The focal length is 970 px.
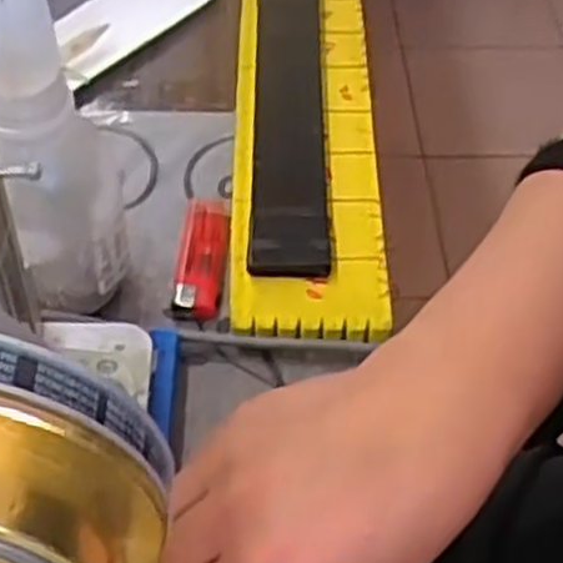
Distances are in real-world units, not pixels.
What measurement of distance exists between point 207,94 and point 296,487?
1.097 ft

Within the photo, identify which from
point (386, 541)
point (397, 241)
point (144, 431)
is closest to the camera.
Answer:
point (144, 431)

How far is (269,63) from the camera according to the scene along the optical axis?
60.2 centimetres

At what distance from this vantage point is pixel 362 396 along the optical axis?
0.33 meters

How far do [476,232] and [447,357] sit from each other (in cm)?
117.6

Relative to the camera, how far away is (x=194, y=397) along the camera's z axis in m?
0.45

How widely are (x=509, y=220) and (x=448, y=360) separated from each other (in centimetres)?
8.3

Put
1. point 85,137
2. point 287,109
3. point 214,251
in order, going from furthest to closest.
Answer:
point 287,109 → point 214,251 → point 85,137

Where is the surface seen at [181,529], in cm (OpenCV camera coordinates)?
(-3.4, 8.6, 33.4)

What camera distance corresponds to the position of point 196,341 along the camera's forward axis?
0.46 meters

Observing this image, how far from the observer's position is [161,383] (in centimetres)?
43.3

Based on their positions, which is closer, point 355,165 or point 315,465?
point 315,465

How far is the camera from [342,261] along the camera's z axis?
493 millimetres

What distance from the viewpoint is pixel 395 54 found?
1538mm

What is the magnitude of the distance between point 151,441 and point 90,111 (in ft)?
1.19

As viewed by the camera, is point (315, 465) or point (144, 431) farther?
point (315, 465)

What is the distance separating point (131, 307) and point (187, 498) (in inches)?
6.55

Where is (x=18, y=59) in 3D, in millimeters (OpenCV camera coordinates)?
(-103, -87, 378)

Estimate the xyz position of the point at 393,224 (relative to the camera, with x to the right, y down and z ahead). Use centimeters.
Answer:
(16.6, -8.5, 143.0)

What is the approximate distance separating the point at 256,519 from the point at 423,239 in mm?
1160

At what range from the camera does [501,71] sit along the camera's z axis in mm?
1576

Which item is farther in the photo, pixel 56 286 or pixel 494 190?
pixel 494 190

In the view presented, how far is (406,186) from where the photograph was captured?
1.43 meters
